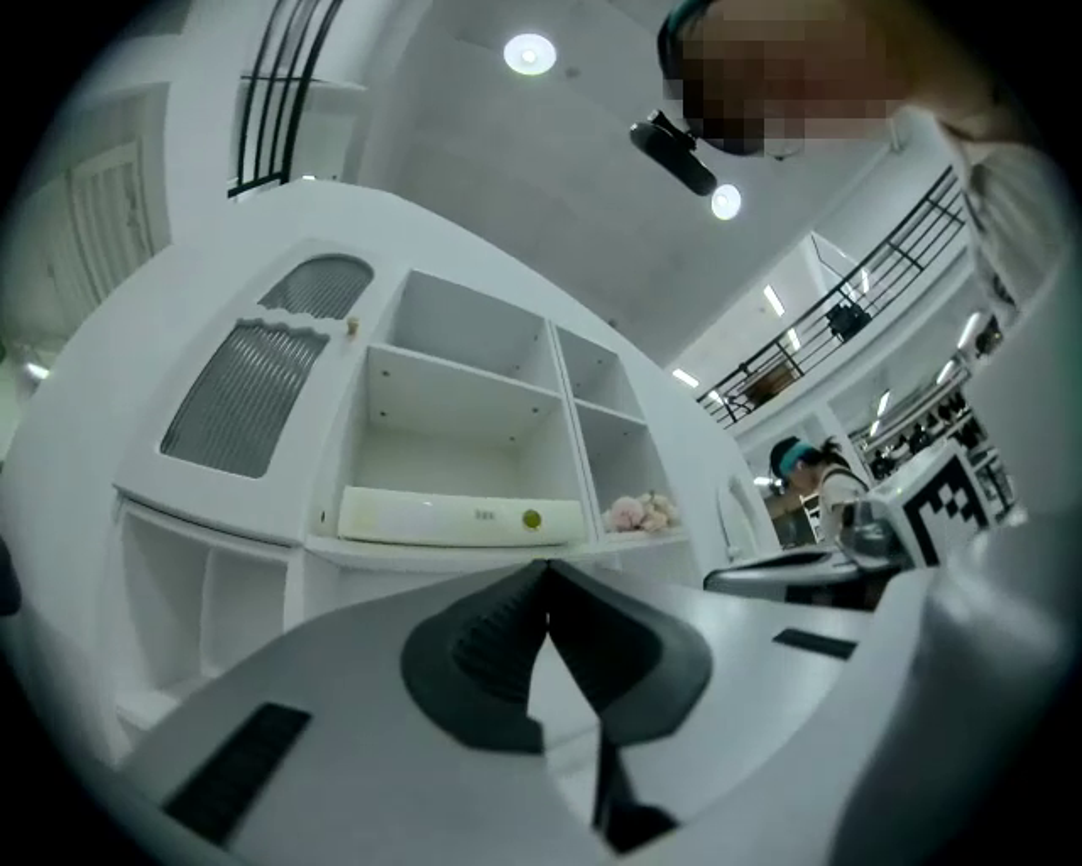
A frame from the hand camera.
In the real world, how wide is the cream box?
about 6.2 centimeters

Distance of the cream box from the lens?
about 28.9 centimeters

